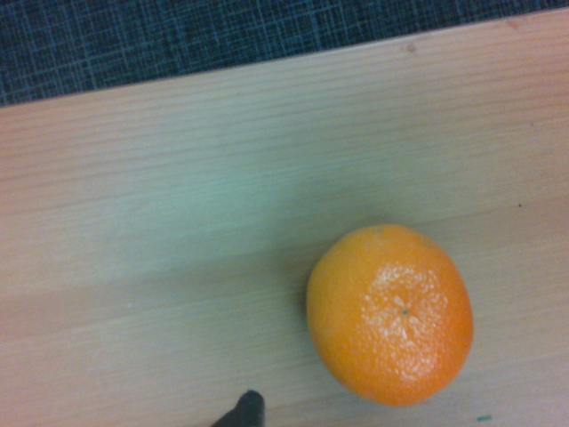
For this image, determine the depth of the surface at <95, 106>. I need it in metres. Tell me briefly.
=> Approximately 0.199 meters.
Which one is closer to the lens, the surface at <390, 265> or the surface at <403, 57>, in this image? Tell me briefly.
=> The surface at <390, 265>, I think.
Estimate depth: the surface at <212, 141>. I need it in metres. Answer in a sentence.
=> It's 0.201 meters away.
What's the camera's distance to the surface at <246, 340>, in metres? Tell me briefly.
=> Looks like 0.200 meters.
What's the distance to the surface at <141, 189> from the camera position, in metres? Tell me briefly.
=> 0.200 meters.
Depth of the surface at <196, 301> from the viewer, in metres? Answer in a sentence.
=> I'd estimate 0.200 meters.
